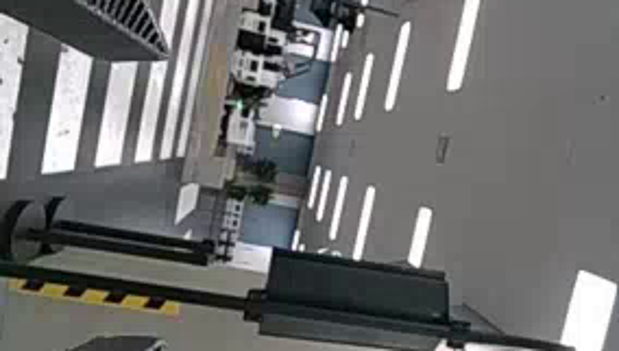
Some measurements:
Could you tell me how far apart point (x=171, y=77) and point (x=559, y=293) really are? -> 3.81 meters
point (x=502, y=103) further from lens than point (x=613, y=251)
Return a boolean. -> True
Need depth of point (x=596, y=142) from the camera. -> 2.27 meters
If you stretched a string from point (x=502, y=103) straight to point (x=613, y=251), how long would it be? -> 1.55 meters
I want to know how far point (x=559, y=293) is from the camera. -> 2.32 meters
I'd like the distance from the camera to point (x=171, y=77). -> 4.64 meters
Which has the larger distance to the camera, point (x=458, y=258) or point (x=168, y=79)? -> Point (x=168, y=79)
